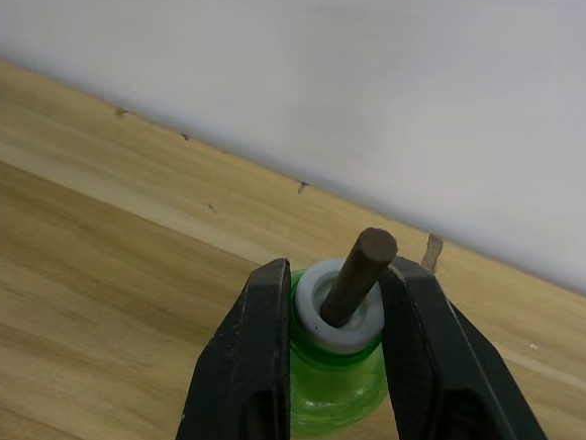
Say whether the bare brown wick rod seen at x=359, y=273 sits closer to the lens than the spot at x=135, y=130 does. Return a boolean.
True
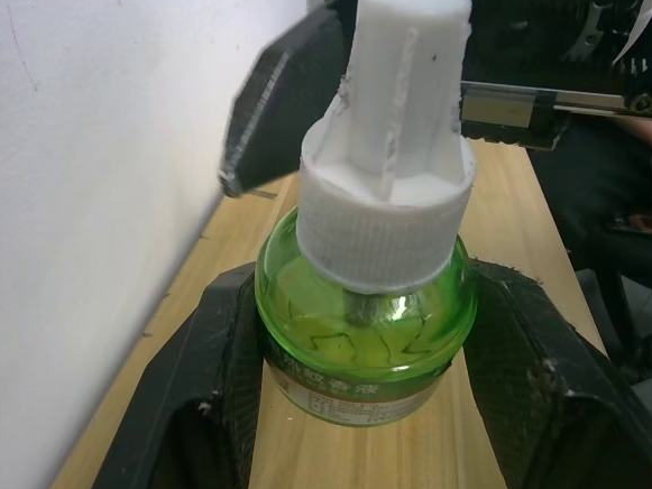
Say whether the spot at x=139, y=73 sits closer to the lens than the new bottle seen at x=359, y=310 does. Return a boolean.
False
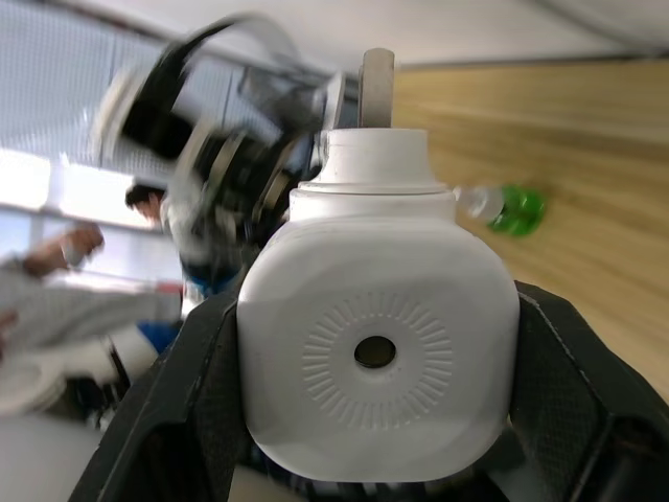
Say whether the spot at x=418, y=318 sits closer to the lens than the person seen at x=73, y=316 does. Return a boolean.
True
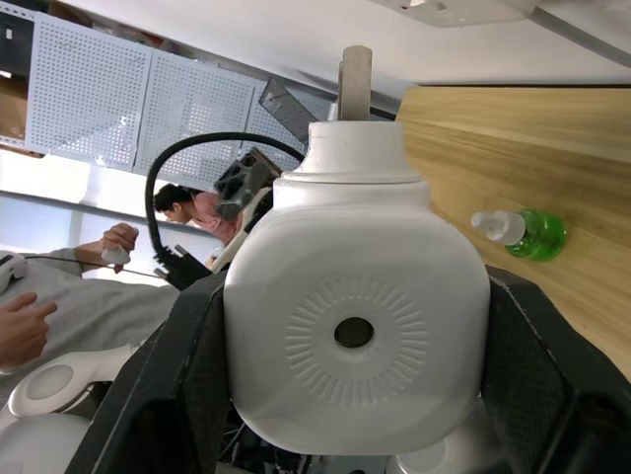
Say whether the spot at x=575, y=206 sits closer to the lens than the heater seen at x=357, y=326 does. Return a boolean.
False
